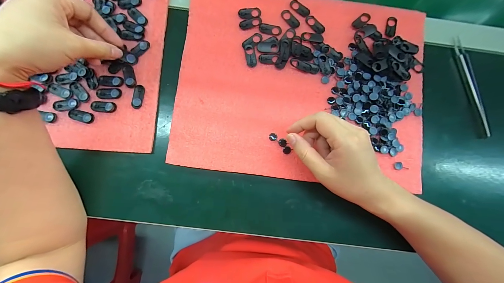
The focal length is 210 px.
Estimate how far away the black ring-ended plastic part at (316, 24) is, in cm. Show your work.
Edge pixels: (306, 16), (323, 32)
Real span ~ 3.3 cm
Span in pixels = sqrt((323 - 306)**2 + (32 - 16)**2) = 23 px
Depth = focal length * real span / span in pixels = 210 * 3.3 / 23 = 30.1 cm
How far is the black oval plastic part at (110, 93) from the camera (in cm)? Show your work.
Edge pixels: (96, 93), (122, 93)
Real span ~ 3.4 cm
Span in pixels = 122 - 96 = 26 px
Depth = focal length * real span / span in pixels = 210 * 3.4 / 26 = 27.5 cm
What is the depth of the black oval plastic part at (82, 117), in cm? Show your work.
Edge pixels: (68, 113), (94, 119)
Real span ~ 3.5 cm
Span in pixels = sqrt((94 - 68)**2 + (119 - 113)**2) = 27 px
Depth = focal length * real span / span in pixels = 210 * 3.5 / 27 = 27.2 cm
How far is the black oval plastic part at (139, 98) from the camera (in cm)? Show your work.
Edge pixels: (140, 84), (135, 109)
Real span ~ 3.3 cm
Span in pixels = sqrt((140 - 135)**2 + (109 - 84)**2) = 25 px
Depth = focal length * real span / span in pixels = 210 * 3.3 / 25 = 27.7 cm
